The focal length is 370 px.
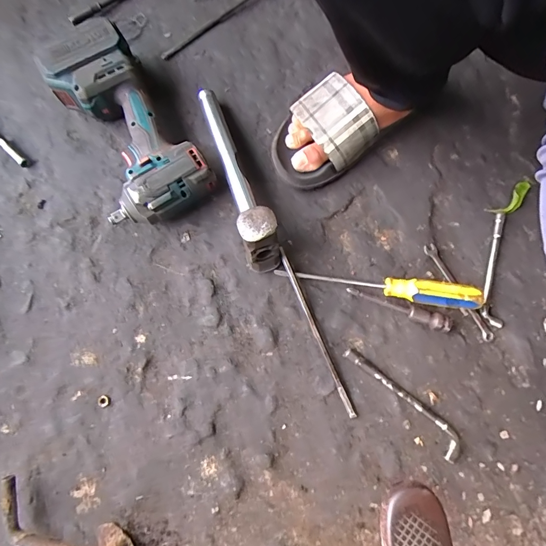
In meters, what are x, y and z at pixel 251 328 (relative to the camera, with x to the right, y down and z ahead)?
(-0.028, 0.071, 0.463)

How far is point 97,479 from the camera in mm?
418

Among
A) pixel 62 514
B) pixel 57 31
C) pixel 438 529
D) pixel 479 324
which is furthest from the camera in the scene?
pixel 57 31

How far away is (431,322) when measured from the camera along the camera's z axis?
1.488 ft

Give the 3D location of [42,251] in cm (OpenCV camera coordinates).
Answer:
(-30.2, -2.9, 47.9)

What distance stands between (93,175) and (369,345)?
43.1 cm

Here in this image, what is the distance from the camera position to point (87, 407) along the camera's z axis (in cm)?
43.8

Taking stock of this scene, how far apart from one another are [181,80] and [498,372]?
0.588 metres

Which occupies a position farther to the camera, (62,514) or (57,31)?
(57,31)

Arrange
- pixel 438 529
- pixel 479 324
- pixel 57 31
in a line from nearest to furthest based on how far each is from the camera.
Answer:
pixel 438 529 < pixel 479 324 < pixel 57 31

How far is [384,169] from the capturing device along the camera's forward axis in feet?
1.710

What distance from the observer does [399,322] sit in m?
0.466

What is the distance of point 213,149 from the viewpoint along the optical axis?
0.521 metres

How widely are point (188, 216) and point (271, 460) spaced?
0.325 m

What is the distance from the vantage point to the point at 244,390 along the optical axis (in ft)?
1.457

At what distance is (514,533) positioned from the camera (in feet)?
1.372

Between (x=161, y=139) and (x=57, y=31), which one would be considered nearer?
(x=161, y=139)

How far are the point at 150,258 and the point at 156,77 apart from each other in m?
0.255

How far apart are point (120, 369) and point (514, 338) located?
0.501 metres

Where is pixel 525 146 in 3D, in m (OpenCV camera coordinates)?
(0.366, -0.184, 0.529)

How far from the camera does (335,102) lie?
46.1 centimetres

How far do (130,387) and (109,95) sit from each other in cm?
36.8

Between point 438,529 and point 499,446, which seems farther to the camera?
point 499,446
